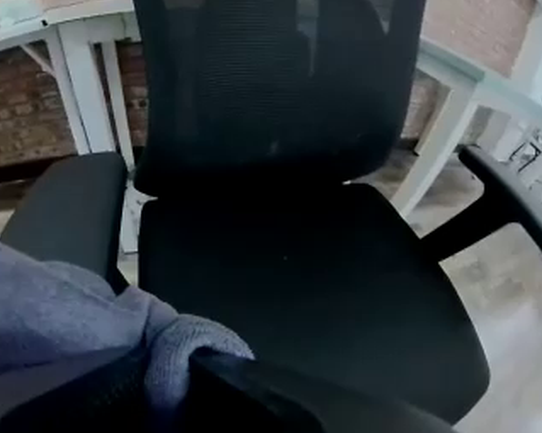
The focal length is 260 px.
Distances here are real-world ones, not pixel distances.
<question>How far is point (29,107) located from point (11,170)?</question>
<answer>37.9 cm.</answer>
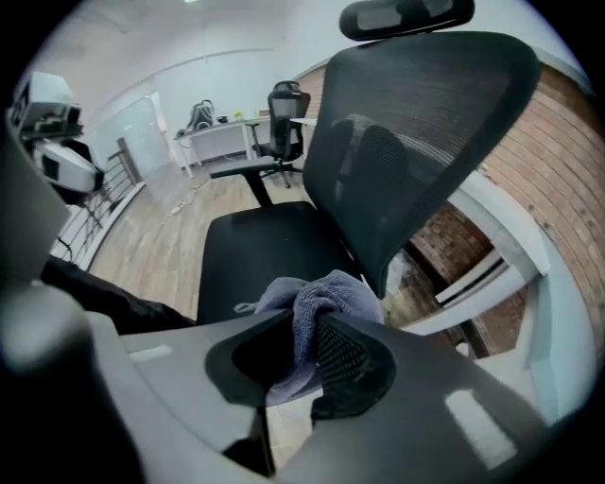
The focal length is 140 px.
<question>How far is the cloth at (317,297) located from point (199,233)?</question>
<answer>142.4 cm.</answer>
